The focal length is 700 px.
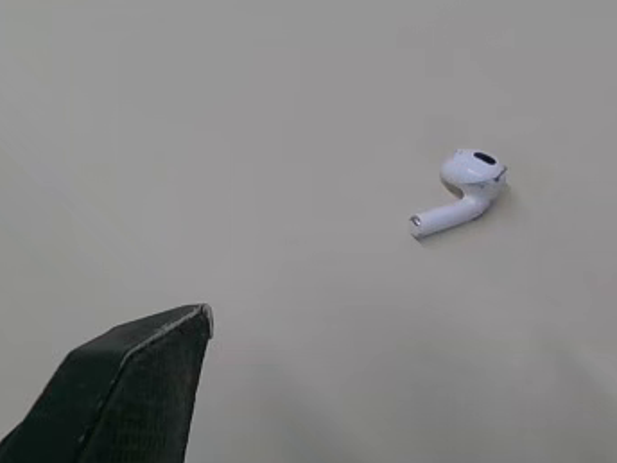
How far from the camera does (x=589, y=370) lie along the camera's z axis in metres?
0.15

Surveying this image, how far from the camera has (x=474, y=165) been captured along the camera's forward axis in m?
0.17

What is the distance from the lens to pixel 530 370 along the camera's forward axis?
0.16 metres

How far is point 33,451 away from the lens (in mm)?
65

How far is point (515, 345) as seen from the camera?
16.1cm

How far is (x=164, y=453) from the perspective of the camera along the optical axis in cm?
8.6

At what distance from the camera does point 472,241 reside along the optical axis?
17.5 centimetres
